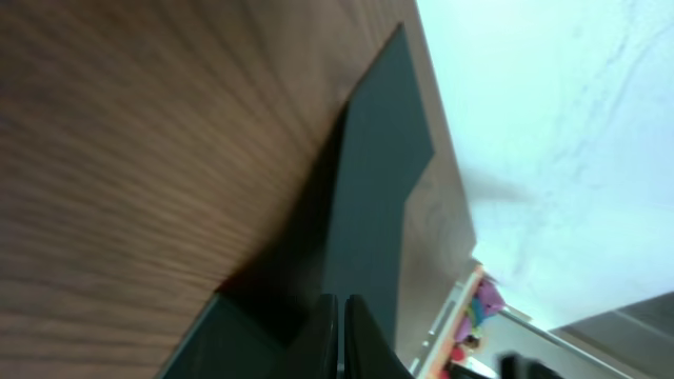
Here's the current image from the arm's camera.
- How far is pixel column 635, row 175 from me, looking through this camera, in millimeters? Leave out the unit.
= 372
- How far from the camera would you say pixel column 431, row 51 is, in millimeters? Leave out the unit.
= 357
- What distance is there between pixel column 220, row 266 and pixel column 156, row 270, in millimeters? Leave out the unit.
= 44
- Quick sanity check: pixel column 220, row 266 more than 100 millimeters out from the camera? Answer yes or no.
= Yes.
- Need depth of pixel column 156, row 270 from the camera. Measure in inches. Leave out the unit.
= 7.2
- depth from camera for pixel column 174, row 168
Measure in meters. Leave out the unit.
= 0.170
